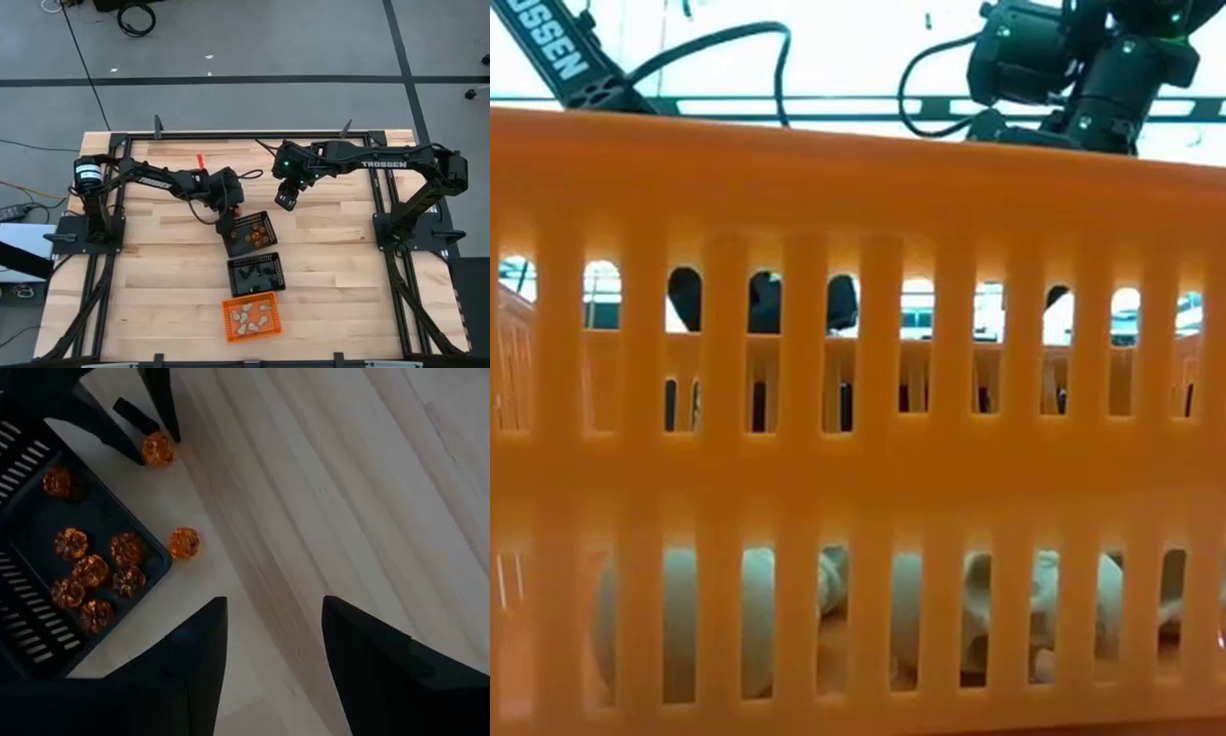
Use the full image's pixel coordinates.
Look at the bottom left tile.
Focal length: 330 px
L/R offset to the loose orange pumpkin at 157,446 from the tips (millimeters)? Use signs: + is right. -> -72
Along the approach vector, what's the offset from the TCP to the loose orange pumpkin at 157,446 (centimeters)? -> 15.6
